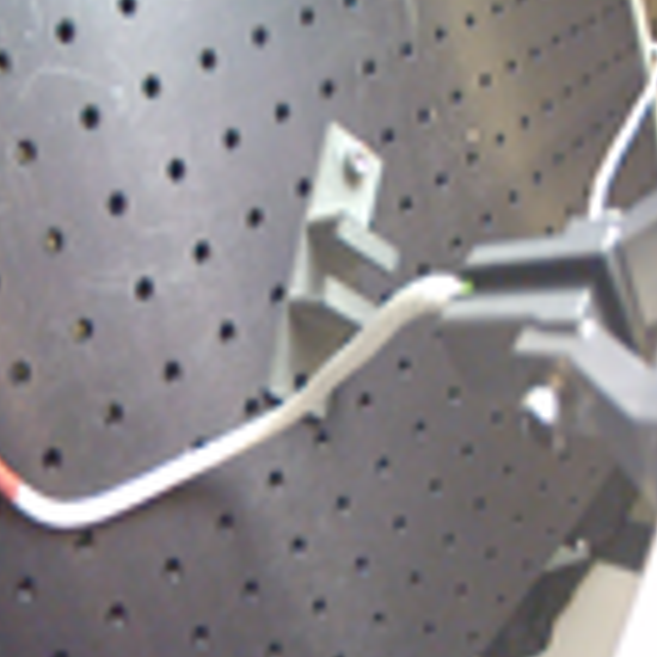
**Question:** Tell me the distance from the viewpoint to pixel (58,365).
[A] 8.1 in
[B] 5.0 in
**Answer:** A

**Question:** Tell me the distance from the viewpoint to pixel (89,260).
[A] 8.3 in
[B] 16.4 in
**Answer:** A

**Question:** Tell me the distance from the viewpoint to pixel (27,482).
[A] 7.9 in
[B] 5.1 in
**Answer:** A

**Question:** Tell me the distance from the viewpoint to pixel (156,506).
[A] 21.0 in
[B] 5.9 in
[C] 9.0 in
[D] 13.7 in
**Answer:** C

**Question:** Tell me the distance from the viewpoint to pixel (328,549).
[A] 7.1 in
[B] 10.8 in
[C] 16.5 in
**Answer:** B

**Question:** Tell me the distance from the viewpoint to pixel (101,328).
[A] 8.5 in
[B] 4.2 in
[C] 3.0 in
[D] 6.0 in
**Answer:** A

